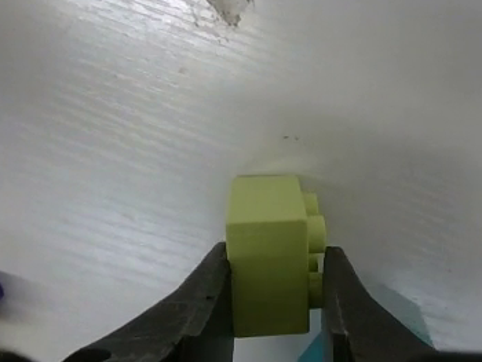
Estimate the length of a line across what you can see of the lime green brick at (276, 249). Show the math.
Actual span ≈ 4.2 cm
Edges: (273, 176), (280, 333)
Apparent span = sqrt((280 - 273)^2 + (333 - 176)^2) = 157 px
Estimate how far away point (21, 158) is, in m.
0.150
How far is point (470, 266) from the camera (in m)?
0.165
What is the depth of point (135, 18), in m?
0.139
